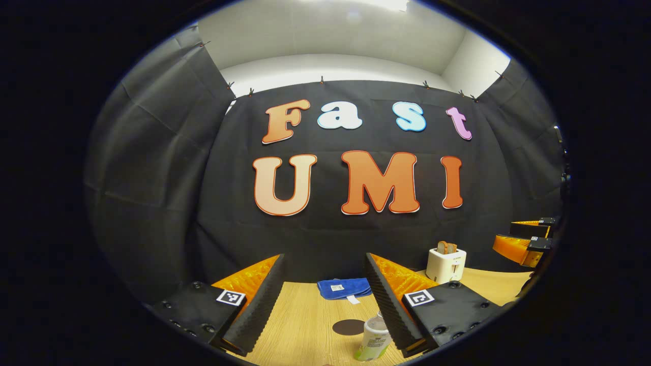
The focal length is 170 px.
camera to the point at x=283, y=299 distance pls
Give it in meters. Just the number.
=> 0.499
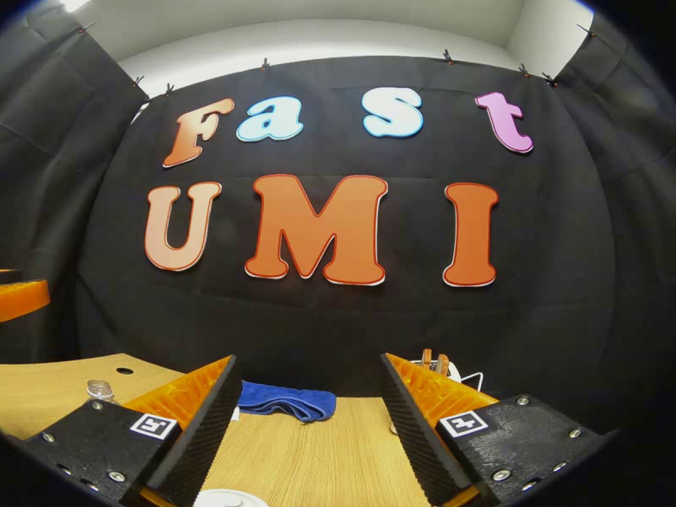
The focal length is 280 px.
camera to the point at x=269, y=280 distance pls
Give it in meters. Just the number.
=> 0.671
